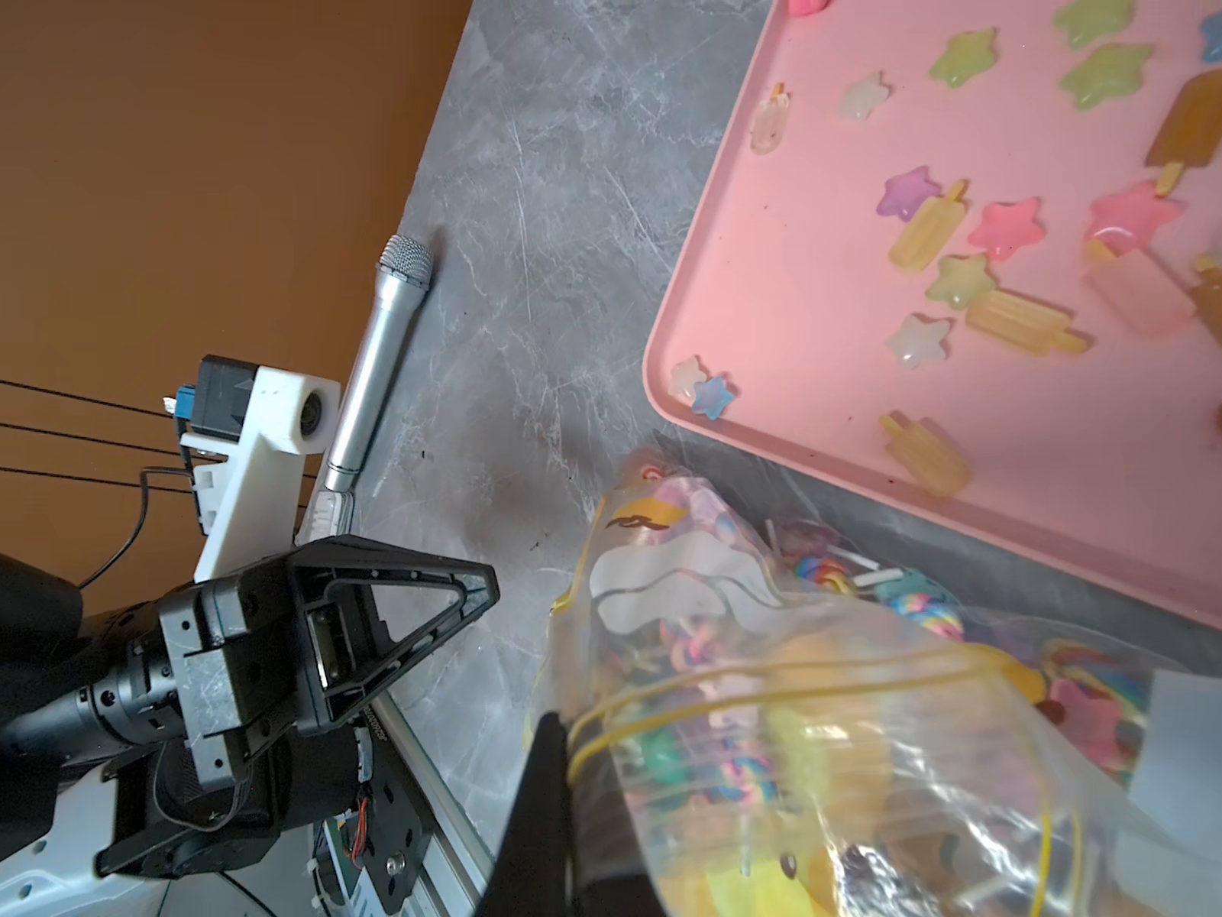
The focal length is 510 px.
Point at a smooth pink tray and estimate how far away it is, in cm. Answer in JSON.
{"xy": [1113, 488], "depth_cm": 16.2}
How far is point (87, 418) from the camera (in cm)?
48.2
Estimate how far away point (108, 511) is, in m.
0.514
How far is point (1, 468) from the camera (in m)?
0.456
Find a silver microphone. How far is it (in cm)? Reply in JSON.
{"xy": [405, 269], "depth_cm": 45.4}
